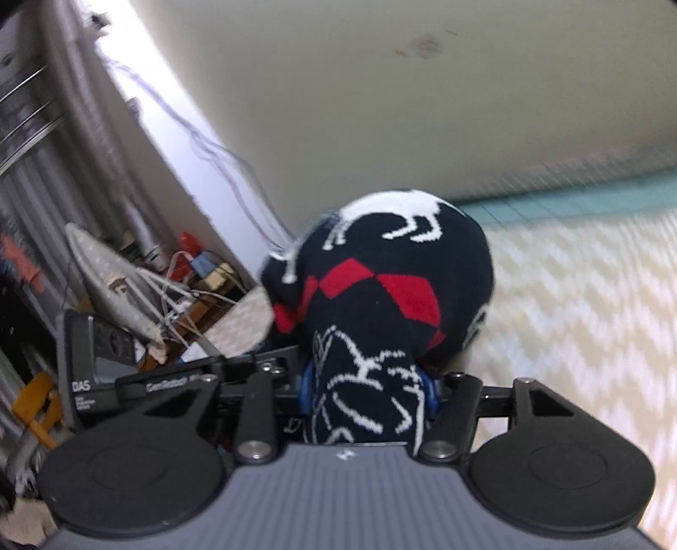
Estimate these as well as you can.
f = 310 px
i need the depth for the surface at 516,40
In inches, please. 9.3 inches
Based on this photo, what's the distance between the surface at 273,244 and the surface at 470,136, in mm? 573 millimeters
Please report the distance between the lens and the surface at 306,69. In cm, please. 43.0 centimeters
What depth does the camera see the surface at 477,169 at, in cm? 39.2 centimeters
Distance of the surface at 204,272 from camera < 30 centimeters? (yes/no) no
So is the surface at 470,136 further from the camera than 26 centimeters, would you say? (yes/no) yes
